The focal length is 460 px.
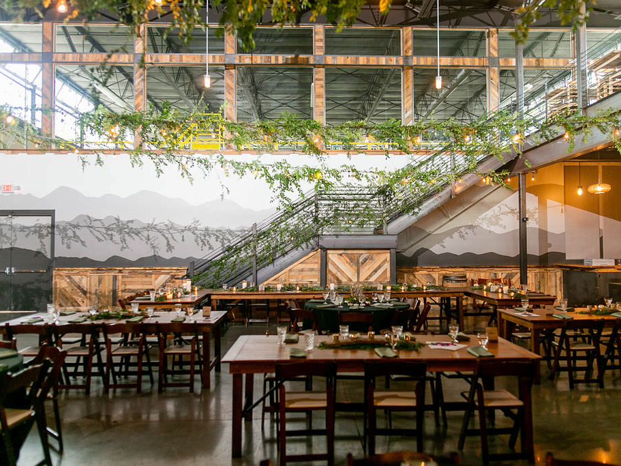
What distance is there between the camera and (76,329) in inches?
218

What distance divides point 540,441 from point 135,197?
10913mm

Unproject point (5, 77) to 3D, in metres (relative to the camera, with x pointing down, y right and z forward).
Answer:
(-4.09, -8.01, 12.35)

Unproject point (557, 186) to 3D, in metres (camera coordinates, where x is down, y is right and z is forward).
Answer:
(-1.28, 6.81, 12.69)

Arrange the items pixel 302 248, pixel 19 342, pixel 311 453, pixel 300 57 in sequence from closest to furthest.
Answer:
1. pixel 311 453
2. pixel 19 342
3. pixel 302 248
4. pixel 300 57

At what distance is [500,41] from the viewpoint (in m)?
12.8

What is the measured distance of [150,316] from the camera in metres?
6.23

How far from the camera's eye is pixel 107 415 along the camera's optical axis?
4.62 m

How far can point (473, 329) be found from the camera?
9556mm

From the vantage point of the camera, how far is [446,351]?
4.06 m

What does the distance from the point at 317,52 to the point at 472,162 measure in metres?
5.24

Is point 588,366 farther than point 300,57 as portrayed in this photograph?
No

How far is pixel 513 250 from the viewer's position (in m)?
12.6

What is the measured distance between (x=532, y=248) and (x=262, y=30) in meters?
9.60

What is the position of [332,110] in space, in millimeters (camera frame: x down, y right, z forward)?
(-4724, 870, 17846)

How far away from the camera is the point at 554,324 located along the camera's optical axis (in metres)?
5.54

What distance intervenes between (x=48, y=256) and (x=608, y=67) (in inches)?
551

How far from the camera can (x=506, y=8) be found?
1246 centimetres

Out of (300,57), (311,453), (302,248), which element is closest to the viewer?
(311,453)

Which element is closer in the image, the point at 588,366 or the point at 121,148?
the point at 588,366

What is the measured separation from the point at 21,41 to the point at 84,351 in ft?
36.9

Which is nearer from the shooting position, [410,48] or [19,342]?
[19,342]

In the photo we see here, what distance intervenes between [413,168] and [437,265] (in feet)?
9.81
